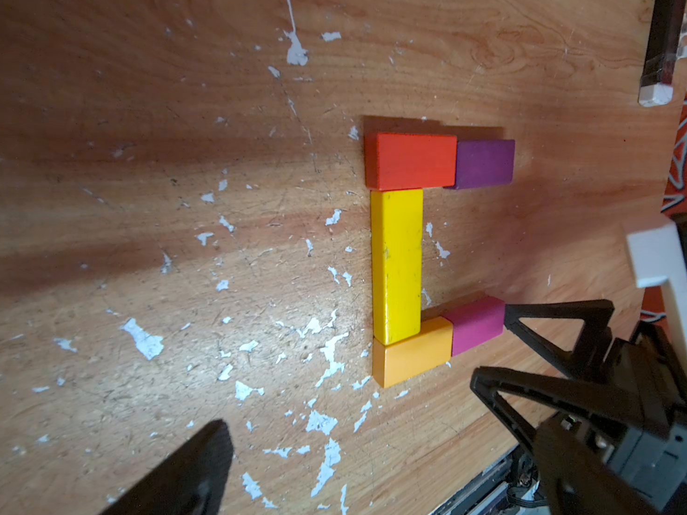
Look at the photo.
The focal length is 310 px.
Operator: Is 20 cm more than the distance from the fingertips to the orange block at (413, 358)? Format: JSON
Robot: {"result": true}
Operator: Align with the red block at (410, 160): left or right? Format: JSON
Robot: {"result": "right"}
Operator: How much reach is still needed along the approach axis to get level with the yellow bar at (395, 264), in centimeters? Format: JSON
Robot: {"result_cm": 10.6}
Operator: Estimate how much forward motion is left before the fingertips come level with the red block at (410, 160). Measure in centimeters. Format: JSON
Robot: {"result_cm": 12.1}
